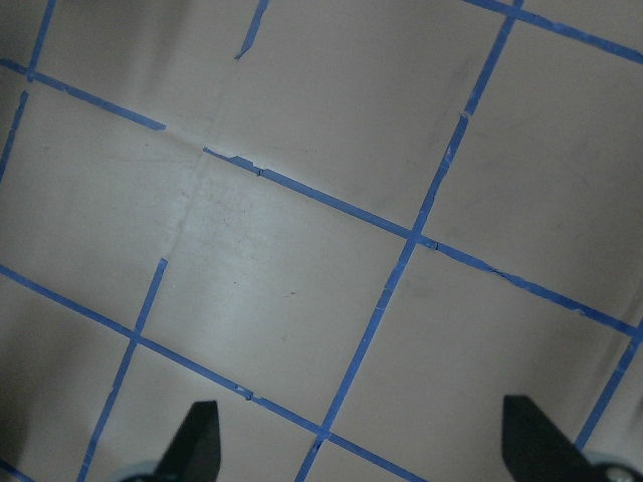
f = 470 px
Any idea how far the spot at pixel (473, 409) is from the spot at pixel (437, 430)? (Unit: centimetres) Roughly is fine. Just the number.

5

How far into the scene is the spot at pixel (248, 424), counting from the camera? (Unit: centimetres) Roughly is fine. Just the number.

54

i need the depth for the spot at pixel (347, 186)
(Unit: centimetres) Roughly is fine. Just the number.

50

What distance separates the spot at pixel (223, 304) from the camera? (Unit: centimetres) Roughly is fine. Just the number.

53

